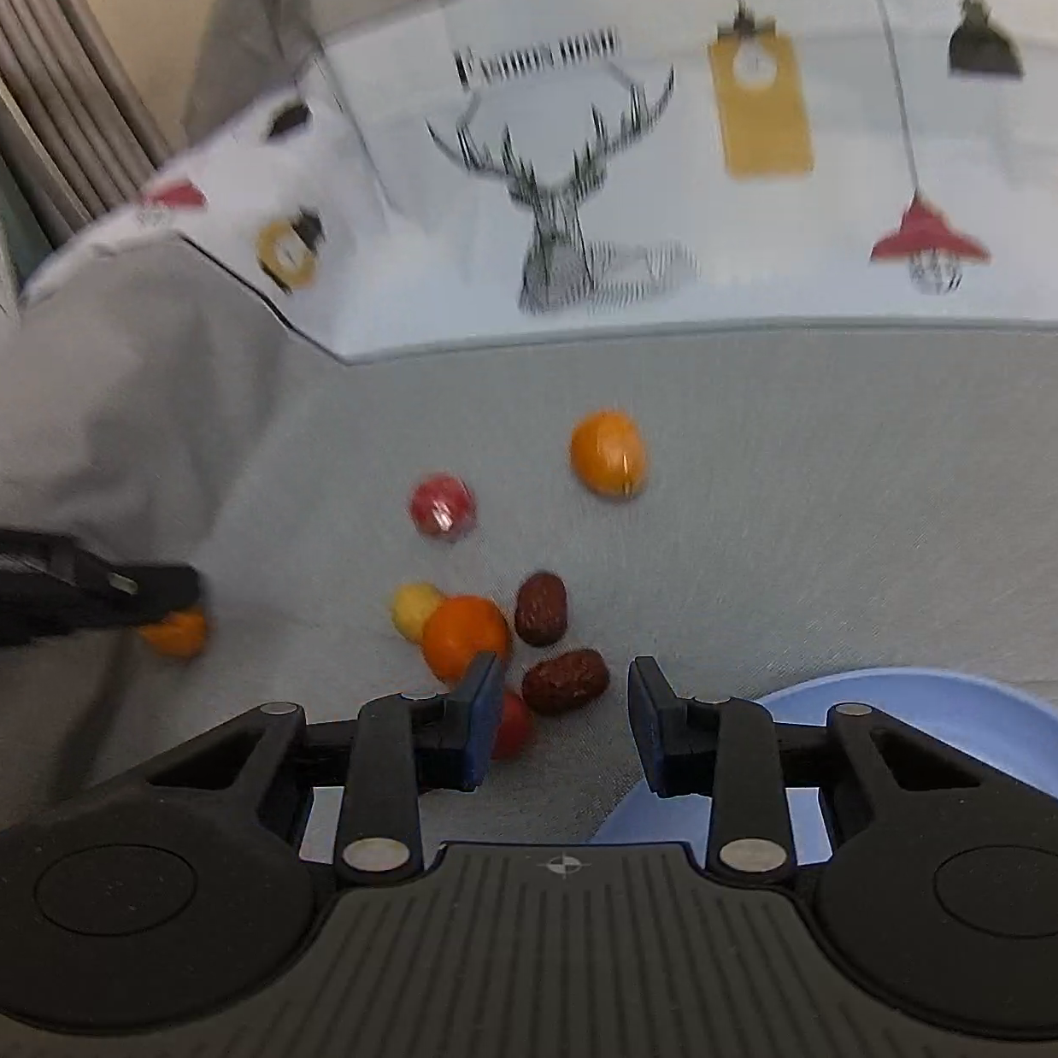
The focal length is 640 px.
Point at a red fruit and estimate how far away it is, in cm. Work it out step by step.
Pixel: (442, 503)
Opposite edges: (428, 477), (458, 538)
Span in the image = √((458 − 428)² + (538 − 477)²) = 68 px
True span ≈ 3.2 cm
Distance from the camera = focal length × true span / span in the image = 640 × 3.2 / 68 = 30.1 cm
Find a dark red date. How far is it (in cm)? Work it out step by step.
Pixel: (566, 681)
Opposite edges: (524, 698), (607, 667)
Span in the image = √((607 − 524)² + (698 − 667)²) = 89 px
True span ≈ 3.4 cm
Distance from the camera = focal length × true span / span in the image = 640 × 3.4 / 89 = 24.4 cm
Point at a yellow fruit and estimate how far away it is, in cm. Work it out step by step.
Pixel: (414, 610)
Opposite edges: (400, 634), (425, 582)
Span in the image = √((425 − 400)² + (634 − 582)²) = 58 px
True span ≈ 2.5 cm
Distance from the camera = focal length × true span / span in the image = 640 × 2.5 / 58 = 27.6 cm
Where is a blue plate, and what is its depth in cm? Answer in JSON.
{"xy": [1000, 717], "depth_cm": 16.5}
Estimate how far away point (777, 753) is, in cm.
8.1
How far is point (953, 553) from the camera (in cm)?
22.7
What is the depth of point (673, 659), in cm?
24.1
